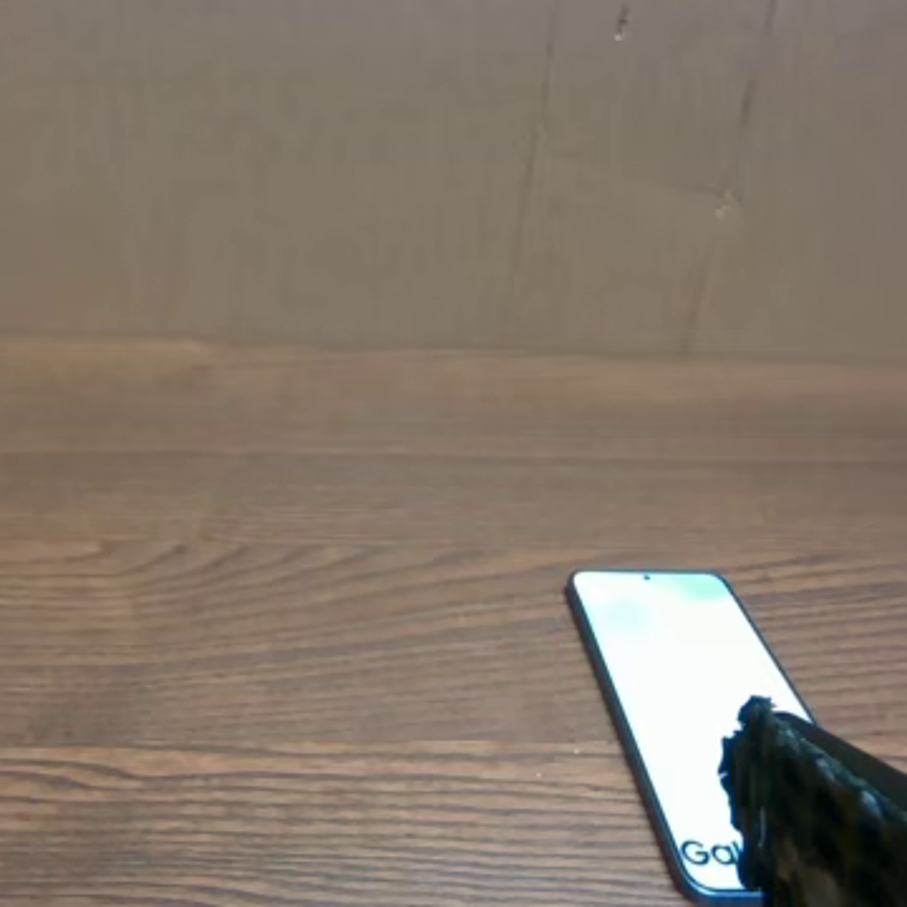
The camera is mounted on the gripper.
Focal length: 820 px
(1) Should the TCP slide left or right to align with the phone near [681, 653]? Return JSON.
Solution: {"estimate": "right"}
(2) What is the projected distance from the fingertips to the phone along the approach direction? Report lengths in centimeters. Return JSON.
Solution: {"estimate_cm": 19.7}
